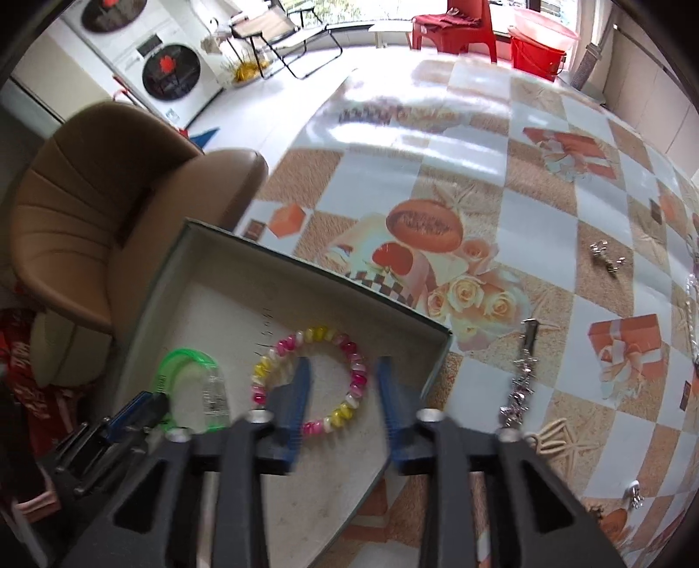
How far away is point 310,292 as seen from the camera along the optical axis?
0.170 m

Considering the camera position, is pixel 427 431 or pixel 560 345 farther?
pixel 560 345

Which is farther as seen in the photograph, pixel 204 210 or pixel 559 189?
pixel 204 210

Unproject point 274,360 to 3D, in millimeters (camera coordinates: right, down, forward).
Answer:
(-42, 38, 160)

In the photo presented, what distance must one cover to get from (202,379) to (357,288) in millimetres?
137

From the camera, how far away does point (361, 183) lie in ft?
0.631

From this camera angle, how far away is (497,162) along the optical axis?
0.548 ft

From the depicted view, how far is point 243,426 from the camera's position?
0.236 feet

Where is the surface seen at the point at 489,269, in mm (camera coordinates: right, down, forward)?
(92, -18, 151)

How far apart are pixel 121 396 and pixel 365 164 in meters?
0.288

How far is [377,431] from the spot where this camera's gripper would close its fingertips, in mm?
44

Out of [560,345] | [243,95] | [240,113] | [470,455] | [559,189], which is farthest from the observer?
[243,95]

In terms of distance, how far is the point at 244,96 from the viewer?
1.372 meters

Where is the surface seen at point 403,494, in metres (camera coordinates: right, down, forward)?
(0.036, 0.116, 0.126)

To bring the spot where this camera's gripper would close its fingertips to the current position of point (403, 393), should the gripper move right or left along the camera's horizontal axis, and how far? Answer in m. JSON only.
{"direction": "right", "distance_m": 0.021}

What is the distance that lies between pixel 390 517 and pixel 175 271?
0.237m

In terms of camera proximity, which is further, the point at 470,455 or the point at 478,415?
the point at 478,415

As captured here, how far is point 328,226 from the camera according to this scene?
189 millimetres

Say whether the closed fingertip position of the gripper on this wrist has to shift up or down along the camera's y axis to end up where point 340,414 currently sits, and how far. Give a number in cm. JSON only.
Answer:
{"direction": "down", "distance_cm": 3.0}

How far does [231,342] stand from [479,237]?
18.5 centimetres

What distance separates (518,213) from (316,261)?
0.492 ft

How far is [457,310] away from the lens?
0.150m

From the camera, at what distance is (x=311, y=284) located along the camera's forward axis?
163 mm

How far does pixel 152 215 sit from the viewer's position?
471mm

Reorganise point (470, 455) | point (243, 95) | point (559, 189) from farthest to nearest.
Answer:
1. point (243, 95)
2. point (559, 189)
3. point (470, 455)

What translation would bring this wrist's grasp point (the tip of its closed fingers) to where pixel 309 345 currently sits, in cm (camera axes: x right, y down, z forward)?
(-2.1, -0.8, 3.1)

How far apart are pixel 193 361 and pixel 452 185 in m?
0.236
